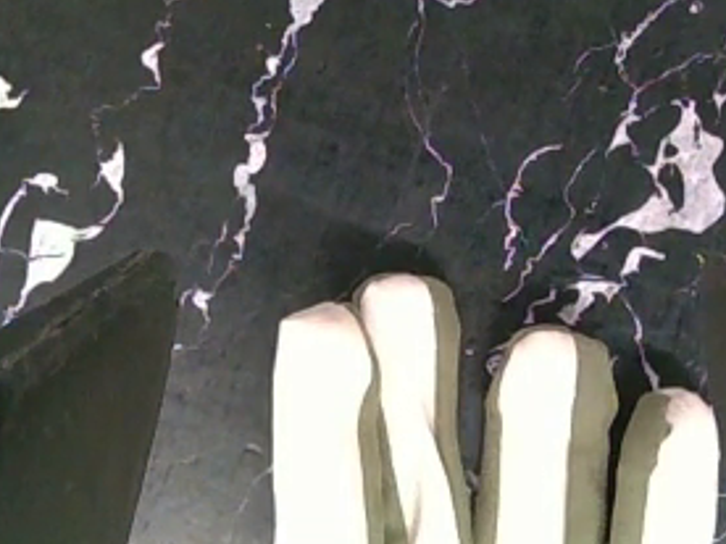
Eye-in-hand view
Which is closest to the camera between the spot at (53, 382) and the spot at (403, 32)?
A) the spot at (53, 382) B) the spot at (403, 32)
Answer: A) the spot at (53, 382)
Has the spot at (640, 67) got more than 0.1 metres of space between it and the camera?
A) No B) Yes
Answer: B) Yes
Distance between the spot at (59, 172) and the spot at (245, 434) please
A) 0.19 metres B) 0.09 metres C) 0.39 metres
Answer: B) 0.09 metres
What's the 3D distance the spot at (403, 32) to the spot at (53, 382)?
A) 0.22 metres B) 0.11 metres
Answer: A) 0.22 metres
Measure how far the spot at (640, 67) and the spot at (269, 356) are from each other.
A) 0.14 metres B) 0.07 metres
Answer: A) 0.14 metres
Looking at this photo, what's the depth of the spot at (269, 356)?
A) 0.54 metres B) 0.17 metres C) 0.31 metres
Answer: C) 0.31 metres
What's the range from the camera to the spot at (366, 513)?
A) 0.86 metres B) 0.41 metres C) 0.59 metres D) 0.28 metres
Answer: D) 0.28 metres
From this vantage point, how far off is the spot at (59, 172)?
A) 1.43 metres B) 0.66 metres C) 0.31 metres
Answer: C) 0.31 metres
